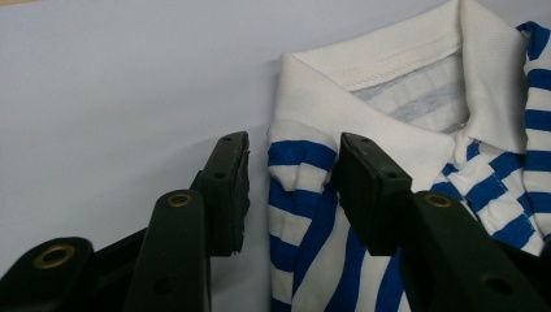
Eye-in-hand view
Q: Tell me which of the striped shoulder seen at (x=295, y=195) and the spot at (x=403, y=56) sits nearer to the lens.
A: the striped shoulder seen at (x=295, y=195)
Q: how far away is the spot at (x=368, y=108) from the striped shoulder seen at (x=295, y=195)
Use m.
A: 0.052 m
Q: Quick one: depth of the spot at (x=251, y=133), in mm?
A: 116 mm
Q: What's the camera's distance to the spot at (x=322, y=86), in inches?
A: 4.6 in
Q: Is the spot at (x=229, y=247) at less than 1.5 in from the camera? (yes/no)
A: no
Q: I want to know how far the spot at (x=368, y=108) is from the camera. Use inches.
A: 4.6 in
